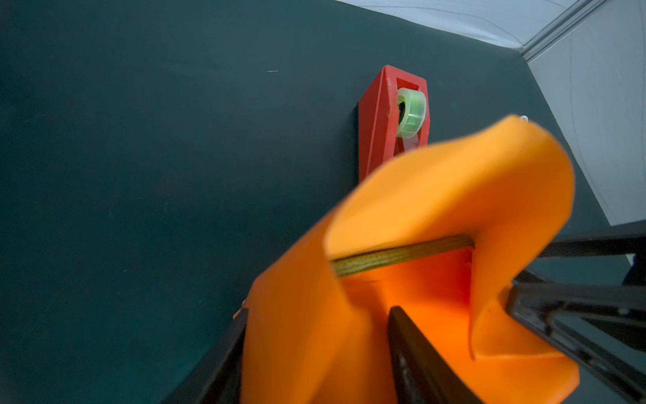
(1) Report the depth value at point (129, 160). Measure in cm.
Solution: 20.2 centimetres
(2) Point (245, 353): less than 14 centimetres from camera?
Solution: Yes
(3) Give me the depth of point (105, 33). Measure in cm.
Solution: 23.1 centimetres
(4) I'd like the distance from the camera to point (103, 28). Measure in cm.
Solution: 23.2 centimetres
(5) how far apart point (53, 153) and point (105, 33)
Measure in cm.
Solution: 13.1 centimetres
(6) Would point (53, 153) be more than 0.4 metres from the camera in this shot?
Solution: No
